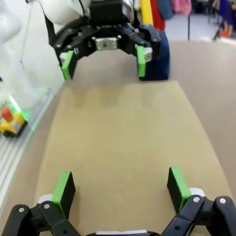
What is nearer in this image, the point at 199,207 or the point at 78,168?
the point at 199,207

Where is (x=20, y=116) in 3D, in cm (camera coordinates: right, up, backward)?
(-35.0, 0.6, -57.5)

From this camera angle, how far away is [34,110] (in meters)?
0.658

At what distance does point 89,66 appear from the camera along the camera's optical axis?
1.856 feet

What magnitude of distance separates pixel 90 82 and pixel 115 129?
12.62 inches

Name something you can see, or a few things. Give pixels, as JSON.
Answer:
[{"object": "pouch", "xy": [160, 59]}]

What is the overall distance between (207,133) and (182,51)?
0.392m

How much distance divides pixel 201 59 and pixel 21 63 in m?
0.642

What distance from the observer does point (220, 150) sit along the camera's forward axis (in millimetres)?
259

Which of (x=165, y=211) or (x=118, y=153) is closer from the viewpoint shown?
(x=165, y=211)

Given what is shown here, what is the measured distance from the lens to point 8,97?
0.596m

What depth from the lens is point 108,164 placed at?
0.161 metres

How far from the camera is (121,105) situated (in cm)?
22.8

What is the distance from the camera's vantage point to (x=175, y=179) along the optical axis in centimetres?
11.9

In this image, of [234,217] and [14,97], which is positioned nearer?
[234,217]

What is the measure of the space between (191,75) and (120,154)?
1.206ft

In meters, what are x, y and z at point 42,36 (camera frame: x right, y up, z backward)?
(-0.392, 0.430, -0.811)

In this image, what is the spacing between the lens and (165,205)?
125mm
